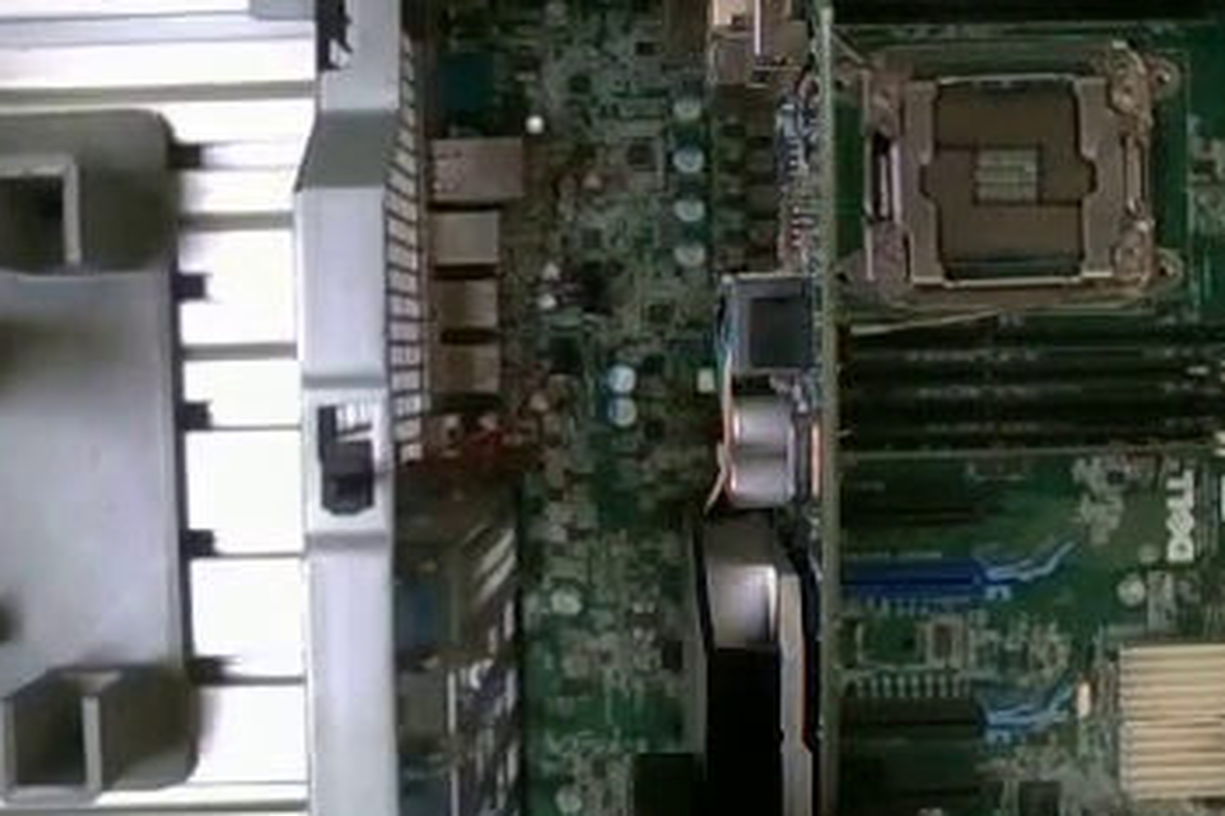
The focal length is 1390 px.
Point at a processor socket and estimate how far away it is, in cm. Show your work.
Location: (1006, 183)
Endpoints: (866, 168), (1149, 178)
Span in pixels = sqrt((1149 - 866)^2 + (178 - 168)^2) = 283 px
True span: about 8.2 cm
Depth = focal length * true span / span in pixels = 1390 * 8.2 / 283 = 40.3 cm
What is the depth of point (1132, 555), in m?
0.40
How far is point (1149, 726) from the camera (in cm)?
39.9
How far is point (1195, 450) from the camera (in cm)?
40.0
